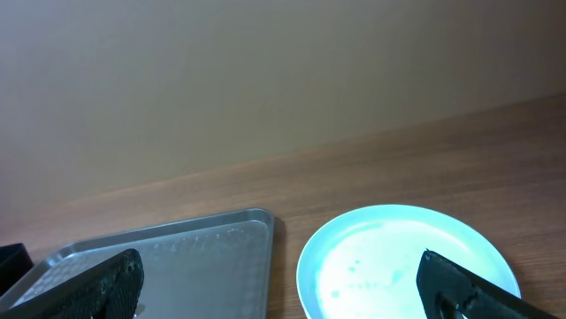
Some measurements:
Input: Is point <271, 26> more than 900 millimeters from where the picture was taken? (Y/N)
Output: N
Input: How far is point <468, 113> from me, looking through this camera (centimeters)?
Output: 57.6 centimeters
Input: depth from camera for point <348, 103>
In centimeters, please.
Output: 57.8 centimeters
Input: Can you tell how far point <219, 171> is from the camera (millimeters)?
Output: 645 millimeters
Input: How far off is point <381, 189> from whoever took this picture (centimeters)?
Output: 43.0 centimeters
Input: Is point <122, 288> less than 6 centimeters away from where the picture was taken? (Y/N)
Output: N
